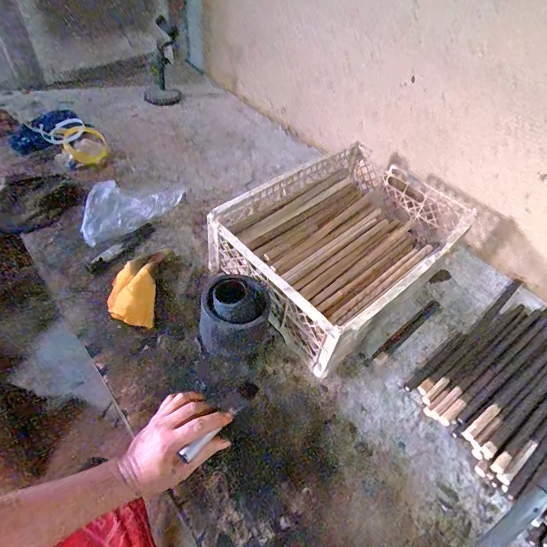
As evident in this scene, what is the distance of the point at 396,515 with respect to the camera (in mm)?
484

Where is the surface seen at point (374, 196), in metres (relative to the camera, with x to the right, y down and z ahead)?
(0.214, -0.163, 0.792)

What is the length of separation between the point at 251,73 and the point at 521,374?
1.088m

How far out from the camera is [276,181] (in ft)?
2.289

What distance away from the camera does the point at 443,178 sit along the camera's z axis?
2.584 feet

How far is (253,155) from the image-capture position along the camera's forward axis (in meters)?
1.020

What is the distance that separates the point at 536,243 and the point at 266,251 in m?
0.508

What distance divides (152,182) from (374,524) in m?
0.830

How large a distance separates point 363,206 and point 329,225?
0.099m

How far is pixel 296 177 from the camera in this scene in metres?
0.730

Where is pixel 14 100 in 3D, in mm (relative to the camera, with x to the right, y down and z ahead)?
(-709, -473, 1021)

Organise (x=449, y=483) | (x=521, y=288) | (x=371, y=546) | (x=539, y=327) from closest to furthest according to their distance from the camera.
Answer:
(x=371, y=546) → (x=449, y=483) → (x=539, y=327) → (x=521, y=288)

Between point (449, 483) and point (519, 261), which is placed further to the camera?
point (519, 261)

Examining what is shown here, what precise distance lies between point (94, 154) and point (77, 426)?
24.01 inches

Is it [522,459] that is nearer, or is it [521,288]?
[522,459]

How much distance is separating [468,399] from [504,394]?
0.055 meters

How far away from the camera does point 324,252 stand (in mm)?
680

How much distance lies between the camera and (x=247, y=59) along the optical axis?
1.172m

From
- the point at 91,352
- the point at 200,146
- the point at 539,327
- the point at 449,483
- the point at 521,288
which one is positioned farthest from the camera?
the point at 200,146

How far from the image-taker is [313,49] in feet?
3.334

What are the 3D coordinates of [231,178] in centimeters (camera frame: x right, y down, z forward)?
(-10.3, -23.1, 90.6)

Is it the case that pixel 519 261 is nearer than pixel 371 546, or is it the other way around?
pixel 371 546

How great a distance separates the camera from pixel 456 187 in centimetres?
77.5
